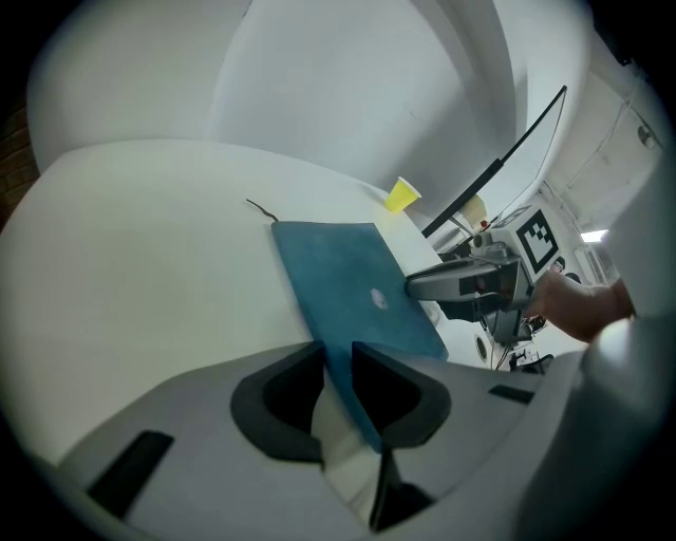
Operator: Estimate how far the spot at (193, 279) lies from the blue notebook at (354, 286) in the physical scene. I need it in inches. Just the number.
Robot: 5.2
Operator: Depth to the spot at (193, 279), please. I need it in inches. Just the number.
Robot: 3.6
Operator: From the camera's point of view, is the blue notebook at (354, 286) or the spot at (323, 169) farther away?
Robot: spot at (323, 169)
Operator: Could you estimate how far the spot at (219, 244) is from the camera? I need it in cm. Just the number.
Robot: 11.6
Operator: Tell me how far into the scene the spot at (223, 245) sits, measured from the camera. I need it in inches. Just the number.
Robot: 4.6
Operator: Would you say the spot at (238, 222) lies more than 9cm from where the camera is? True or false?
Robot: true
